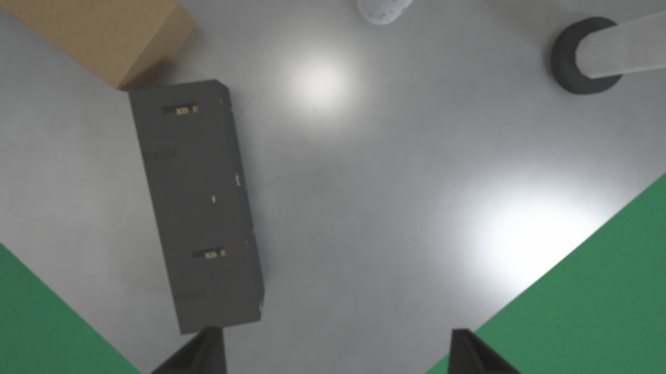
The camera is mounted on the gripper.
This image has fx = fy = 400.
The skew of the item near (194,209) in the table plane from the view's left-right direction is 82°.
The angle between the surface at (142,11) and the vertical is 90°.
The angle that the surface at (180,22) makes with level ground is 90°.
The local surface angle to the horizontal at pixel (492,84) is 0°.
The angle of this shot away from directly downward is 10°.
